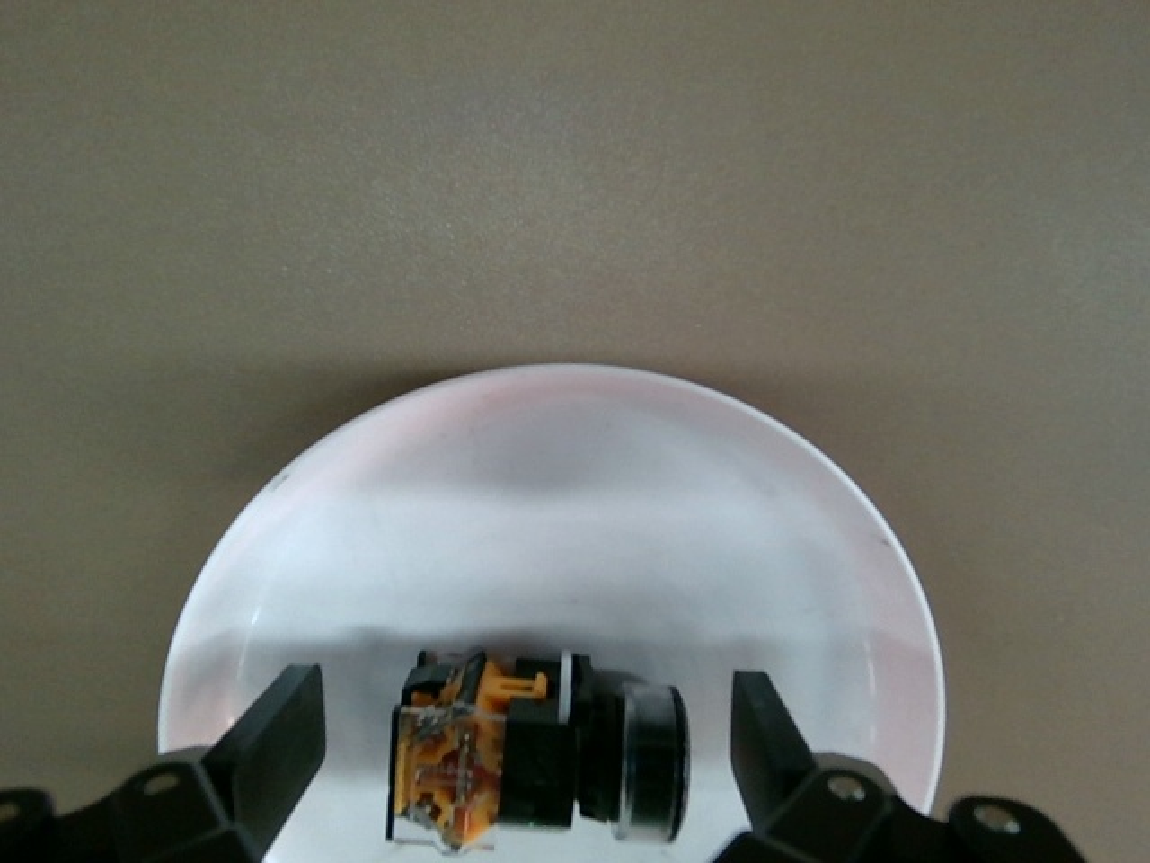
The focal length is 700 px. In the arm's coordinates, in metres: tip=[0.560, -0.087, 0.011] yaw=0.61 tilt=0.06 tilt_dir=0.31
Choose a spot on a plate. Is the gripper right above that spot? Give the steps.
Plate: at (624, 516)
Spot straight below the gripper: (533, 687)
Gap right in the picture ≈ 0.023 m
Gap up in the picture ≈ 0.038 m
Picture right, in the arm's axes = (cos(yaw), sin(yaw)) = (cos(0.61), sin(0.61)) = (0.820, 0.573)
Picture up, in the arm's axes = (-sin(yaw), cos(yaw)) = (-0.573, 0.820)
Move = gap right × picture right + gap up × picture up = 0.023 × (0.820, 0.573) + 0.038 × (-0.573, 0.820) = (-0.003, 0.044) m
New position = tip + move = (0.560, -0.087) + (-0.003, 0.044) = (0.557, -0.043) m
Distance to move = √((-0.003)² + 0.044²) = 0.044 m
Lined up (within 0.02 m)? 0.044 ≥ 0.02, so no
